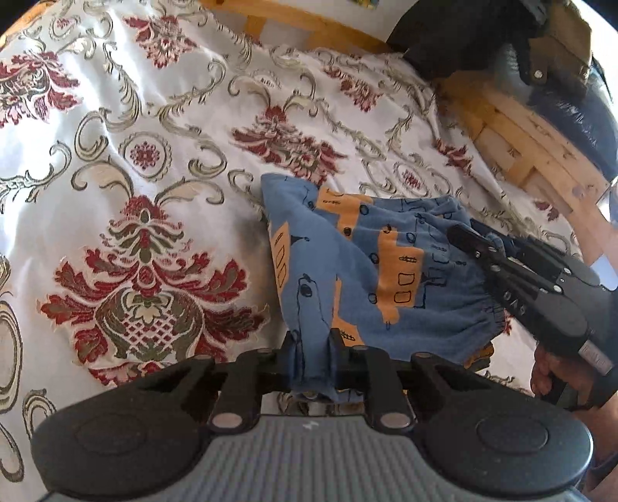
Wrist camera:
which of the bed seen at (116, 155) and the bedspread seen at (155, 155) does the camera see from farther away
The farther one is the bedspread.
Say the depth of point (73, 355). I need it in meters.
It's 0.117 m away.
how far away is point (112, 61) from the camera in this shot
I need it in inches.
Close to 9.6 in.
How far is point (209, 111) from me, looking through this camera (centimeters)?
Around 34.6 cm.
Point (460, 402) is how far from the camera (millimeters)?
Estimated at 62 mm.
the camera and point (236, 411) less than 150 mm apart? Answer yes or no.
yes
